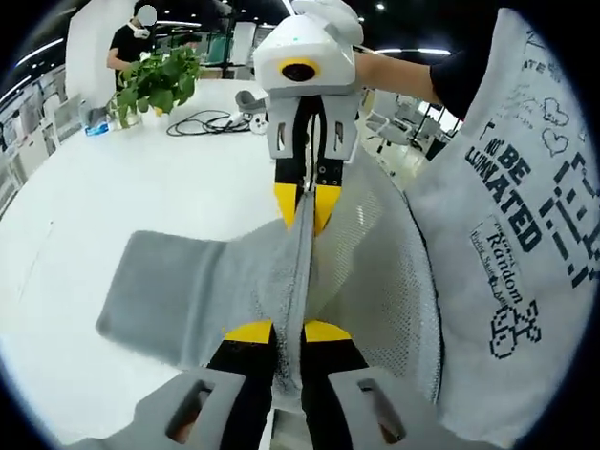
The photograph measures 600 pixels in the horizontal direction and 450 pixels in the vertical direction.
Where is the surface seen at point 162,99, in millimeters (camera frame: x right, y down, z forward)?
(-442, -411, 451)

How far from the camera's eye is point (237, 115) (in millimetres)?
604

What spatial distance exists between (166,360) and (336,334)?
0.786ft

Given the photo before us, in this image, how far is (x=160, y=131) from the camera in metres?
0.530

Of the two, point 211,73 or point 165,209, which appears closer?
point 165,209

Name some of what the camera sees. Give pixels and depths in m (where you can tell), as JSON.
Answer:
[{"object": "towel", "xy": [187, 292], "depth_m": 0.246}, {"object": "white worktop", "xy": [111, 197]}, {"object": "plant", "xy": [154, 77]}]

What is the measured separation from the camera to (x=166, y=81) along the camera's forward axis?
1.379 feet

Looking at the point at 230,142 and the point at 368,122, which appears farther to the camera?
the point at 368,122

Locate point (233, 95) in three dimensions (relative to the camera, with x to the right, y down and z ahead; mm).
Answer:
(-375, -747, 944)

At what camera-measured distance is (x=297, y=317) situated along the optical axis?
3.80 inches

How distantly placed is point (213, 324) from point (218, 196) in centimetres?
25.4

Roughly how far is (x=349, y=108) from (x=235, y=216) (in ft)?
0.920

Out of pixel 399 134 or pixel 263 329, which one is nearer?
pixel 263 329

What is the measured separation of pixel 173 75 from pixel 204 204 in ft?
1.644

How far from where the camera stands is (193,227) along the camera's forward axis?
321mm

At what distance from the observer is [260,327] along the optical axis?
9.4 centimetres

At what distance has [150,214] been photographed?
312mm

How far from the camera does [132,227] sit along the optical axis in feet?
0.920
